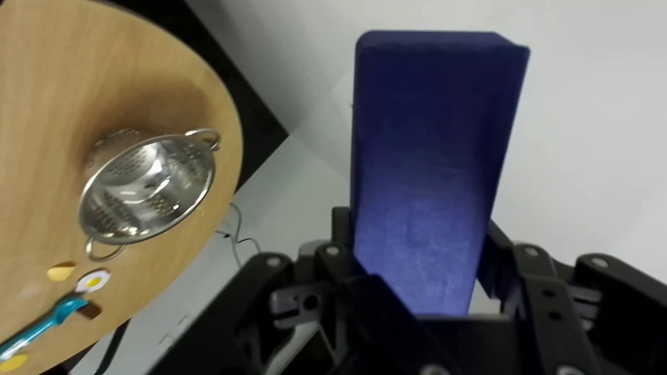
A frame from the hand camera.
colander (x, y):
[146, 188]
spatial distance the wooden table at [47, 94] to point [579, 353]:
28.0 inches.
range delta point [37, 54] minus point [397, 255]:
15.3 inches.
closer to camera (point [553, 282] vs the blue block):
Point [553, 282].
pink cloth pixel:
No pink cloth visible.
